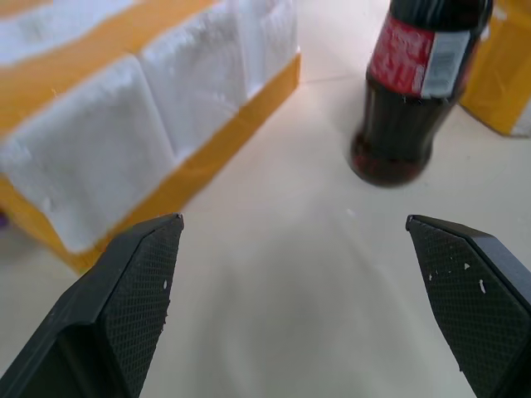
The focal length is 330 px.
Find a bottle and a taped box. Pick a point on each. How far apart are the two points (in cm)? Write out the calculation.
Bottle: at (423, 54), depth ≈ 16.3 cm
Taped box: at (129, 97), depth ≈ 15.6 cm
Difference across the image ≈ 14.7 cm
Depth difference = 16.3 − 15.6 = 0.7 cm
Distance = √(difference across the image² + depth difference²) = √(14.7² + 0.7²) = 14.7 cm
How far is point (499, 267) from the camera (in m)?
0.066
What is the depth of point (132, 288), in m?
0.067
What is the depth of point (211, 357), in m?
0.152
